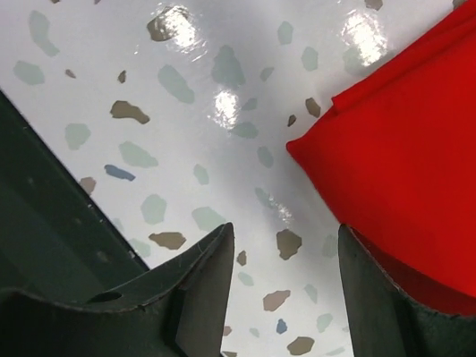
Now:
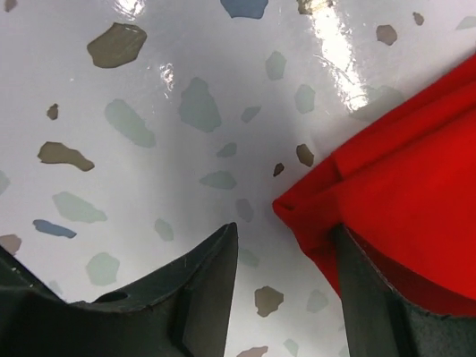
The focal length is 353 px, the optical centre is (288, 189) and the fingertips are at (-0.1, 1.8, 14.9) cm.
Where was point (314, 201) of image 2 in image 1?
[320, 145]
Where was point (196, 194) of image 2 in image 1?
[226, 143]
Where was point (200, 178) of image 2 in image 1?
[229, 129]
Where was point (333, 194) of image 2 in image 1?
[335, 139]
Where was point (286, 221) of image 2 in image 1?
[299, 165]
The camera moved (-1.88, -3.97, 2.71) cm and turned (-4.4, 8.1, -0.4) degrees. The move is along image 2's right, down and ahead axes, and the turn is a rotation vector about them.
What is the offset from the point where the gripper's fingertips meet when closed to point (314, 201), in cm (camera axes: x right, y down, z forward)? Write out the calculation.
Match in image 1: (320, 145)
Lens distortion: small
Corrected for the turn = (320, 145) rotated by (4.4, -8.1, 0.4) degrees = (270, 117)
Disparity in y = 117 - 201 = -84 px
Pixels from centre = 117 - 189 = -72 px
Depth = (focal length · move down - pixels from centre · move ahead) / disparity = (353 · (-3.97) - (-72) · 2.71) / (-84) = (-1401.41 - (-195.12)) / (-84) = -1206.29 / (-84) = 14.4 cm
Right of the camera = (x - centre x) · depth / focal length = (314 - 288) · 14.4 / 353 = 1.1 cm
Down from the camera = (y - centre y) · depth / focal length = (201 - 189) · 14.4 / 353 = 0.5 cm
Offset = (right, down, depth) - fingertips = (1.1, 0.5, 14.4) - (-0.1, 1.8, 14.9) = (1.2, -1.3, -0.5) cm
Would closing now pinch that exact spot? maybe
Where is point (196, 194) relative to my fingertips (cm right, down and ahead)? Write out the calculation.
Match in image 1: (226, 143)
Lens distortion: small
Corrected for the turn = (226, 143) rotated by (4.4, -8.1, 0.4) degrees = (172, 112)
Disparity in y = 112 - 194 = -82 px
Pixels from centre = 112 - 189 = -77 px
Depth = (focal length · move down - pixels from centre · move ahead) / disparity = (353 · (-3.97) - (-77) · 2.71) / (-82) = (-1401.41 - (-208.67)) / (-82) = -1192.74 / (-82) = 14.5 cm
Right of the camera = (x - centre x) · depth / focal length = (196 - 288) · 14.5 / 353 = -3.8 cm
Down from the camera = (y - centre y) · depth / focal length = (194 - 189) · 14.5 / 353 = 0.2 cm
Offset = (right, down, depth) - fingertips = (-3.8, 0.2, 14.5) - (-0.1, 1.8, 14.9) = (-3.7, -1.6, -0.4) cm
Would closing now pinch that exact spot? maybe
